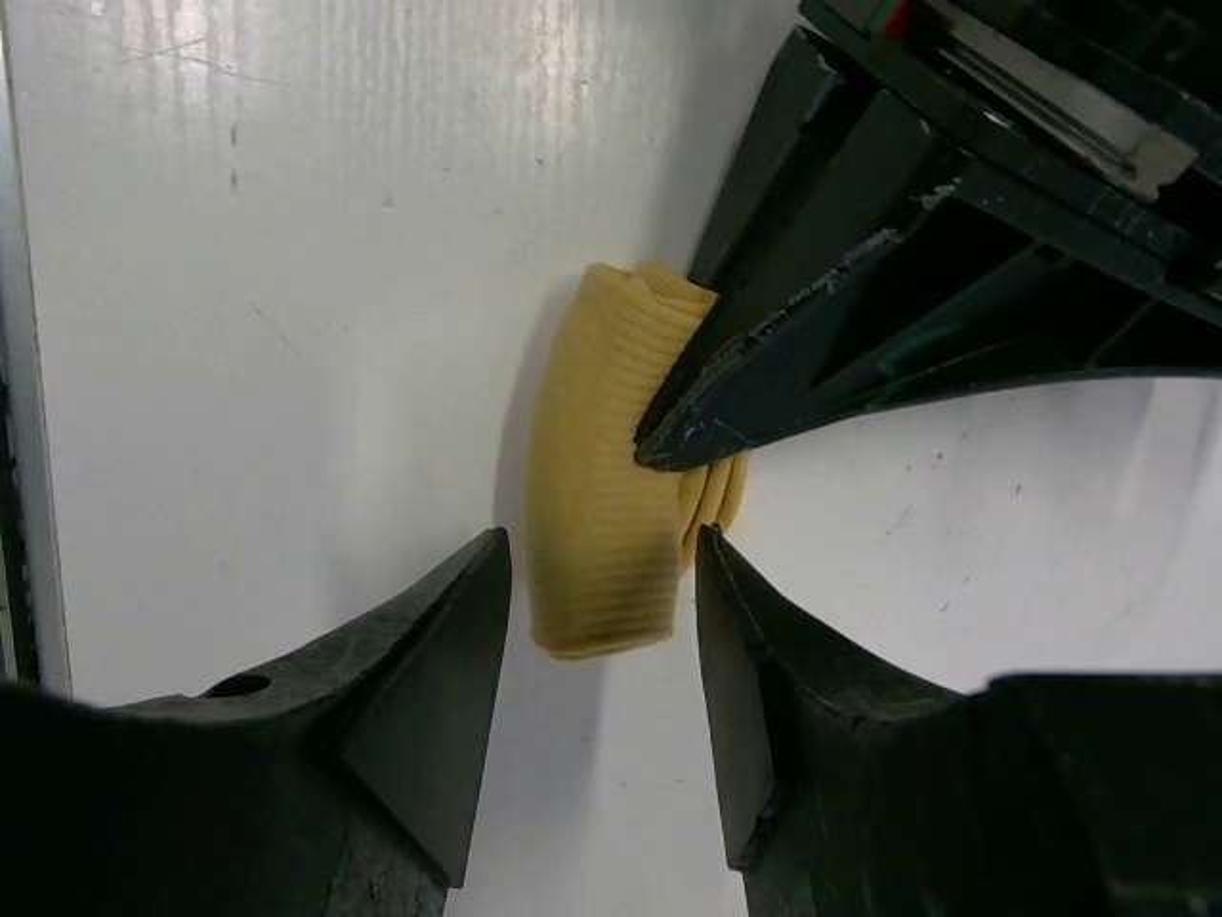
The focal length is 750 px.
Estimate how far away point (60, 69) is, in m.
0.126
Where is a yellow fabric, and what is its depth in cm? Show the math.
Location: (613, 524)
Opposite edges: (636, 268), (636, 646)
Span in pixels = 646 − 268 = 378 px
True span ≈ 7.9 cm
Depth = focal length × true span / span in pixels = 750 × 7.9 / 378 = 15.7 cm
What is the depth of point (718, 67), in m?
0.159
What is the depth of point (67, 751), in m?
0.039
